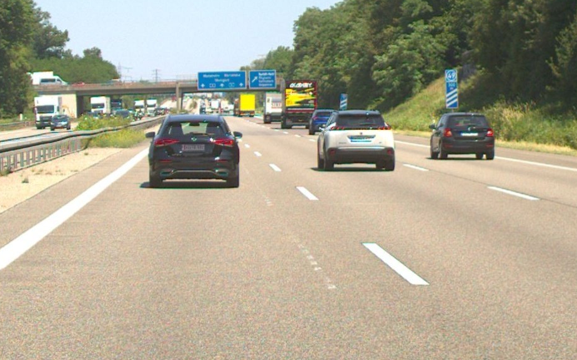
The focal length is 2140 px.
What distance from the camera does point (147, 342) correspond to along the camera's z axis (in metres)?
14.4

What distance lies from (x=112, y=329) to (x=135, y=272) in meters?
5.39

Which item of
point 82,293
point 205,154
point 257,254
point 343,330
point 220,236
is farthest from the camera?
point 205,154

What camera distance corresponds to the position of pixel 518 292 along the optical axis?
1903 centimetres

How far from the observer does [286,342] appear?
14541 millimetres

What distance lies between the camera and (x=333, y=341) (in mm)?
14537

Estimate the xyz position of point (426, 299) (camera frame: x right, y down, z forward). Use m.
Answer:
(1.16, 1.00, 18.08)

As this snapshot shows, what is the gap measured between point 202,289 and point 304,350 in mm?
5064

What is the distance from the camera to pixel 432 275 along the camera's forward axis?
68.4 feet

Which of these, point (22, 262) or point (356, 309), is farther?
point (22, 262)

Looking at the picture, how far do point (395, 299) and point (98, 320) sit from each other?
3.00 metres

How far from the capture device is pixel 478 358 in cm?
1373

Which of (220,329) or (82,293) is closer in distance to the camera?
(220,329)

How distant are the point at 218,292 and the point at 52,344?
13.9 feet

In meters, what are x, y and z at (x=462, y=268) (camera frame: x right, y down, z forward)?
(1.76, 0.89, 21.75)

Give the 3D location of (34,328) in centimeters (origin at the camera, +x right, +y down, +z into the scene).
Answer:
(-182, 106, 1537)

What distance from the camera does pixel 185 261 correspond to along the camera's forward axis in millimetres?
22387

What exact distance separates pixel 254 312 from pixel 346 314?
0.71 meters

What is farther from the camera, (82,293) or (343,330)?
(82,293)

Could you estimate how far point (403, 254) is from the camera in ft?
77.4

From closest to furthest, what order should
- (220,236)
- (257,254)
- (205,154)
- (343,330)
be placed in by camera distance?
1. (343,330)
2. (257,254)
3. (220,236)
4. (205,154)

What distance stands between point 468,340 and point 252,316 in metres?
2.23

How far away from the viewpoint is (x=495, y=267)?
21.4 m
